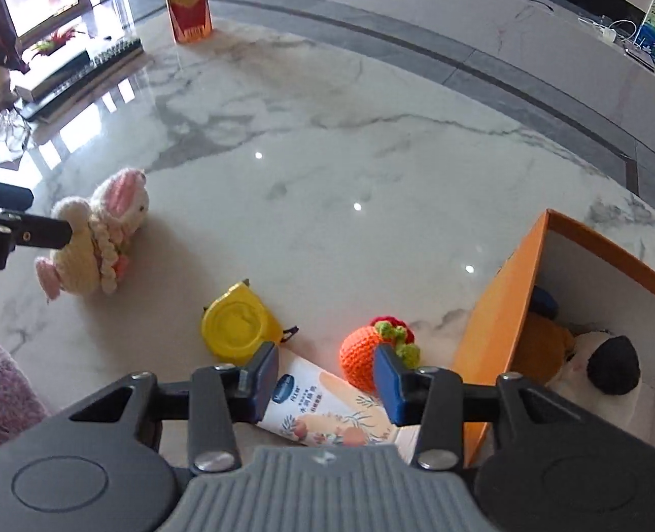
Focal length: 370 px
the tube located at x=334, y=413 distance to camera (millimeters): 226
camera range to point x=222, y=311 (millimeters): 256
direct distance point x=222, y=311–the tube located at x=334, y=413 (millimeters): 102
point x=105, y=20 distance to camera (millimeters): 1606
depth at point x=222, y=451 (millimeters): 59
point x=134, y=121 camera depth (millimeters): 397
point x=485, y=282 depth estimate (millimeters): 299
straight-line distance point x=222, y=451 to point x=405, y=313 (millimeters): 237
